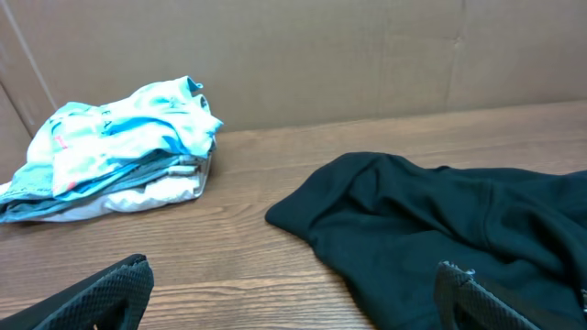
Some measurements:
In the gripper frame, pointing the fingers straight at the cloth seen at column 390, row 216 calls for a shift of 10.9 centimetres right and 13.0 centimetres down.
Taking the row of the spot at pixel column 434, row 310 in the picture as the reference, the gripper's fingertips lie above it.
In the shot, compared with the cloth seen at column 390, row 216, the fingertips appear lower.
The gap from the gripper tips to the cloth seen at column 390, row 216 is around 27.1 centimetres.
